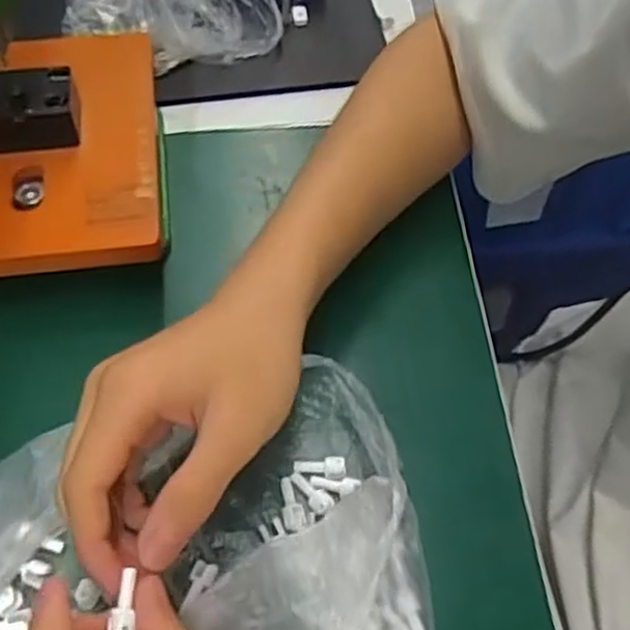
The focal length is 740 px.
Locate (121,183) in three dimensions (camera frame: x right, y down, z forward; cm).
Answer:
(-9.9, -6.7, 37.1)

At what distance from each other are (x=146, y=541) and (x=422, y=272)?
227mm

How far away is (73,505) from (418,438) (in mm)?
208

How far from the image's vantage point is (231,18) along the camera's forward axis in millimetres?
494

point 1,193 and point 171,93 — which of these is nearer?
point 1,193

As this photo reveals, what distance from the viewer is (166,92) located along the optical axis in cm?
46.7

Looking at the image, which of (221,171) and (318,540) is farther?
(221,171)

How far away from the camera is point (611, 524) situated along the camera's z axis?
15.70 inches

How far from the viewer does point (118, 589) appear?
0.840 feet

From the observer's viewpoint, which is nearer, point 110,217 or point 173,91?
point 110,217

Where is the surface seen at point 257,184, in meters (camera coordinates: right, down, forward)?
(-0.035, -0.077, 0.433)

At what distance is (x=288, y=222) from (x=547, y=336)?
24.5 centimetres

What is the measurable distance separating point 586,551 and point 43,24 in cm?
57.9

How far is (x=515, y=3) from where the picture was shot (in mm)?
351

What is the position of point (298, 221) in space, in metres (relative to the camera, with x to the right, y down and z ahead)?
(-0.008, -0.041, 0.326)

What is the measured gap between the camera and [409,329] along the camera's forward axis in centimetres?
42.0

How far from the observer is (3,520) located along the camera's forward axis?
310 millimetres

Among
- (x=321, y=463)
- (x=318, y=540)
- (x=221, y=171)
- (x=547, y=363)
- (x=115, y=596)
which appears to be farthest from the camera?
(x=547, y=363)

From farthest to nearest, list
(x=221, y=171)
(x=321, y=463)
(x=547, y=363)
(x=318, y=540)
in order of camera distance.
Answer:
(x=547, y=363) → (x=221, y=171) → (x=321, y=463) → (x=318, y=540)

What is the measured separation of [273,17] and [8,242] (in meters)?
0.24

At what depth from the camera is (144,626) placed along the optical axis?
24.6 cm

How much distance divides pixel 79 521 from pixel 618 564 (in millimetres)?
281

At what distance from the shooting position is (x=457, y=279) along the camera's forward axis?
42.2 cm
